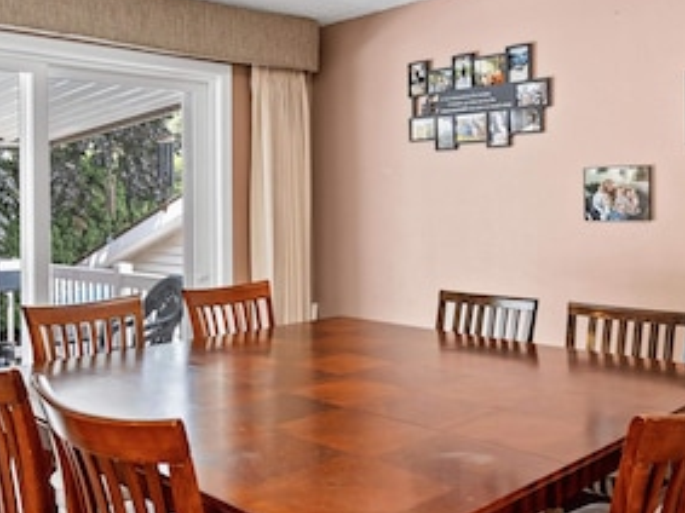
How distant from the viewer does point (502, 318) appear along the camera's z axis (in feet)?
9.66

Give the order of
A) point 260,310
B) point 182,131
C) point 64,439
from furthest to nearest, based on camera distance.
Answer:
point 182,131
point 260,310
point 64,439

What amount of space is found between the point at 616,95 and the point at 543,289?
2.86 feet

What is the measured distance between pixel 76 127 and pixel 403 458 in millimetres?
2597

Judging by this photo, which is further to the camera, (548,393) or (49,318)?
(49,318)

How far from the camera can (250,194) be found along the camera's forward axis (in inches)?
161

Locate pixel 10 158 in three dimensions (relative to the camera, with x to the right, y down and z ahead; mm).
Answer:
(-1429, -423, 3217)

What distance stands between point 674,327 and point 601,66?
3.98ft

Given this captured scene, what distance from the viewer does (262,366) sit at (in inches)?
90.9

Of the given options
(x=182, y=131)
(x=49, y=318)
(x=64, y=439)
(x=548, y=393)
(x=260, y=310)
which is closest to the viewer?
(x=64, y=439)

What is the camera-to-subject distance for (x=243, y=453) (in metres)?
1.51

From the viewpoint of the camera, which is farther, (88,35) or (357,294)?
(357,294)

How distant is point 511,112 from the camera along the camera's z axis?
11.4 ft

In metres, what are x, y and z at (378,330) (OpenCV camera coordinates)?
(0.14, 0.28, 2.98)

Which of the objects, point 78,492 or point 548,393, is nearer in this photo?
point 78,492

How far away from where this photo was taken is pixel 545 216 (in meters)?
3.40

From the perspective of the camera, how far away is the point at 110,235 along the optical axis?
3.67 m

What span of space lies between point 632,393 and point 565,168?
155 centimetres

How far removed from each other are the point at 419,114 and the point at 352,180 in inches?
22.7

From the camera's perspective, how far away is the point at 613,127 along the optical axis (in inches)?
124

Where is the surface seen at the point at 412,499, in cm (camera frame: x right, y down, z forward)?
(11, 40, 129)

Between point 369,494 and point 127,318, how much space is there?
1.73 metres

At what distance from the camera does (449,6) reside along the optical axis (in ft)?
12.1
